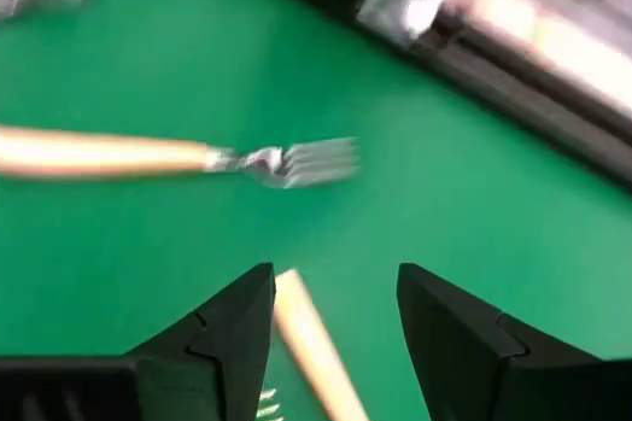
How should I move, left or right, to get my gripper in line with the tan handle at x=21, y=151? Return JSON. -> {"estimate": "left"}
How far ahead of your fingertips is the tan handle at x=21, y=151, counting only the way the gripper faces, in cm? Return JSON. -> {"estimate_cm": 11}
